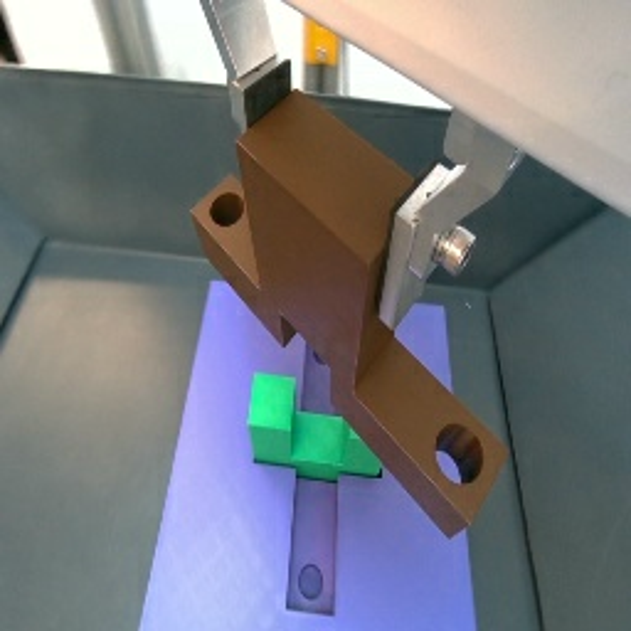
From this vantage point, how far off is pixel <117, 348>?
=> ~40.3 cm
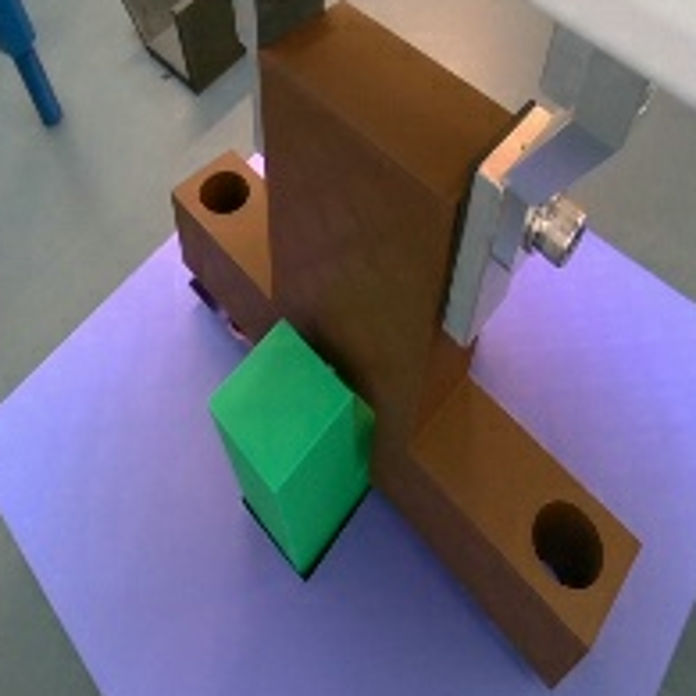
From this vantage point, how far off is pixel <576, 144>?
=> ~9.7 cm
